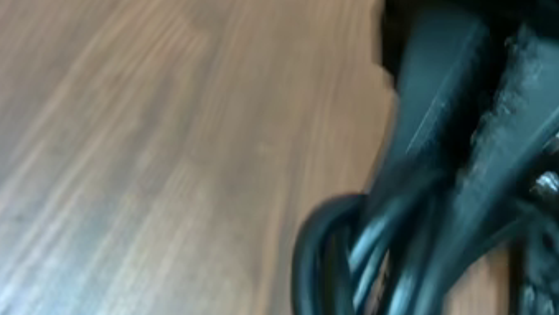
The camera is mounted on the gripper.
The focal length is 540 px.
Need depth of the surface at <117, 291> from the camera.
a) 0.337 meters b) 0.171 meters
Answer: a
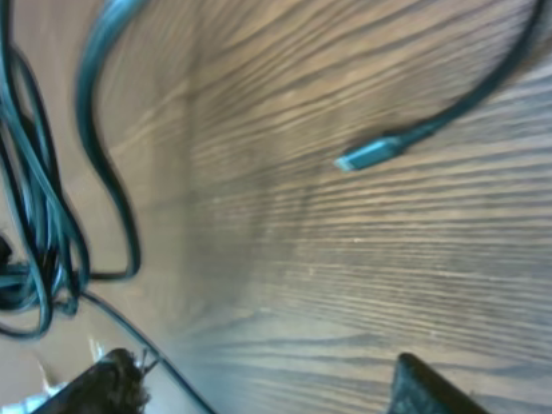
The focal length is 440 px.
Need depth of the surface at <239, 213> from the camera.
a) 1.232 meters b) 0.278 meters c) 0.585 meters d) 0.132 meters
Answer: b
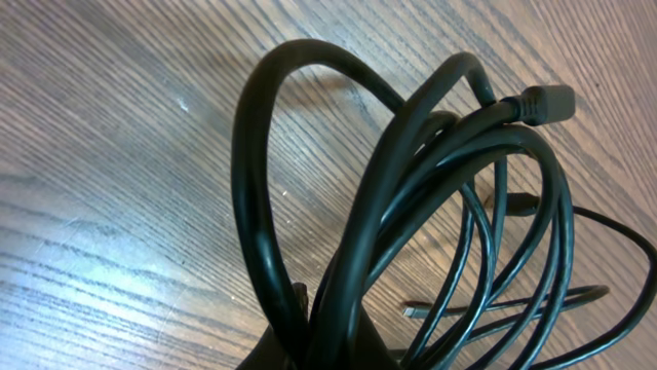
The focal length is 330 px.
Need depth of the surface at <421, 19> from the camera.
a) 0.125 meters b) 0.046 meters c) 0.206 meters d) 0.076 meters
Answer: c
